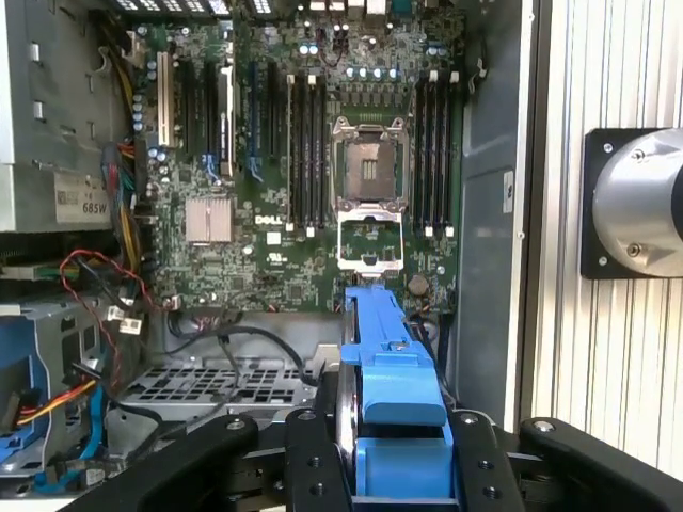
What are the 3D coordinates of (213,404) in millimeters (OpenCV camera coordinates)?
(-110, 123, 364)

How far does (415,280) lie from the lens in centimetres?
43.3

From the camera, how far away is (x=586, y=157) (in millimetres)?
454

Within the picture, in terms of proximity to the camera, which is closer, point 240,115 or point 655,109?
point 240,115

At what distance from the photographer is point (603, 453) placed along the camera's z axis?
0.318 feet

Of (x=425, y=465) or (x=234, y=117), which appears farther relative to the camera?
(x=234, y=117)

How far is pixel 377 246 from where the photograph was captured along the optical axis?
1.420 ft

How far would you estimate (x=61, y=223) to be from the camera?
0.323 metres

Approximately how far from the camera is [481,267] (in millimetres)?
369

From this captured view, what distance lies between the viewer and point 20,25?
0.908 feet

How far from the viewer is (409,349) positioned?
0.124 metres

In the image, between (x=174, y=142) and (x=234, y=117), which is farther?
(x=174, y=142)

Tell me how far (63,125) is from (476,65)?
354 millimetres

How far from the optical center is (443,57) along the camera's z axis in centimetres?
41.6

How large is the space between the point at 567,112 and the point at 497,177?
0.189m

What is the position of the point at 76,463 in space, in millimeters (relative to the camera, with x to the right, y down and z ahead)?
(-191, 146, 302)

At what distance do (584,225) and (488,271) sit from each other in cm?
19.1

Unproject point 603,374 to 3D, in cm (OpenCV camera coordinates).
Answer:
(29.8, 12.8, 47.5)

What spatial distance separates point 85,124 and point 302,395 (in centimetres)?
29.7

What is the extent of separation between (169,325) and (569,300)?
1.431ft

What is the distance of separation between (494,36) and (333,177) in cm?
18.5

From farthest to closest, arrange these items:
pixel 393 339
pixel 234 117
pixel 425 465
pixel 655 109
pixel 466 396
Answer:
pixel 655 109
pixel 466 396
pixel 234 117
pixel 393 339
pixel 425 465

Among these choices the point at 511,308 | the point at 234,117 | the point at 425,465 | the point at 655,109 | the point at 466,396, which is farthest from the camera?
the point at 655,109
